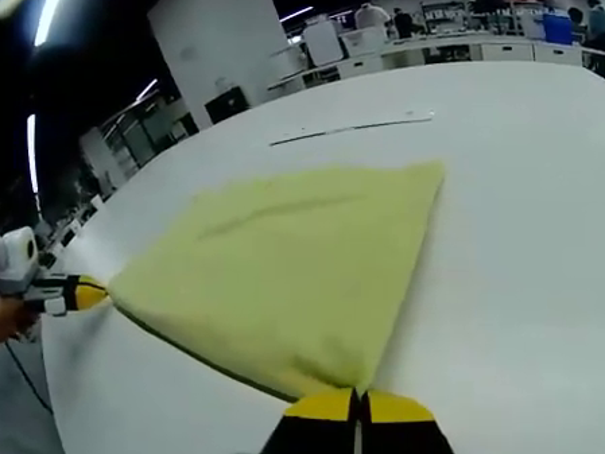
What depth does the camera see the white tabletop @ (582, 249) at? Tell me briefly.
Approximately 10.8cm.
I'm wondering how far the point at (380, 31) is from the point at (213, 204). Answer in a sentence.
It comes to 227.2cm.
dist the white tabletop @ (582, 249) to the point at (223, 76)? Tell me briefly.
~295.4cm
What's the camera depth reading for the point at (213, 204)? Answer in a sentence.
That's 35.7cm.
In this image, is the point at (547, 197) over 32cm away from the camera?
no
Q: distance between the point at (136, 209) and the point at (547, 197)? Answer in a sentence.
It comes to 79.6cm.
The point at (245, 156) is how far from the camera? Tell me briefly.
About 52.4cm.
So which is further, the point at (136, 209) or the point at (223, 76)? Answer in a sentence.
It would be the point at (223, 76).
